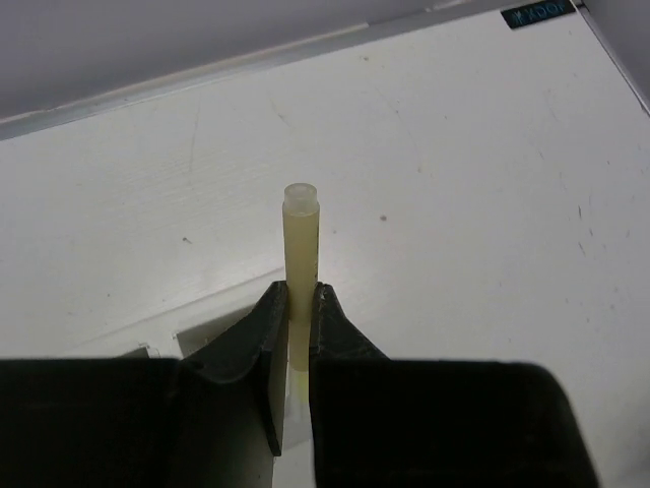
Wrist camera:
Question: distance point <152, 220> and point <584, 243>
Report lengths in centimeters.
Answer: I'd say 47.5cm.

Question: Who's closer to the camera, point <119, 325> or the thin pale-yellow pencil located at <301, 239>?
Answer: That would be the thin pale-yellow pencil located at <301, 239>.

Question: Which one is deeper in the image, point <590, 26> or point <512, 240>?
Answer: point <590, 26>

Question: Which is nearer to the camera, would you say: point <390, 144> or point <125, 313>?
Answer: Point <125, 313> is closer.

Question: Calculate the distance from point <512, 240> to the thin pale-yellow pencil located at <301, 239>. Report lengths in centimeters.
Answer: Best guess: 38.2cm.

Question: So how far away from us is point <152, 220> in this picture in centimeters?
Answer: Estimated at 40.5cm.

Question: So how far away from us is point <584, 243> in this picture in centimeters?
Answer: Around 45.0cm.

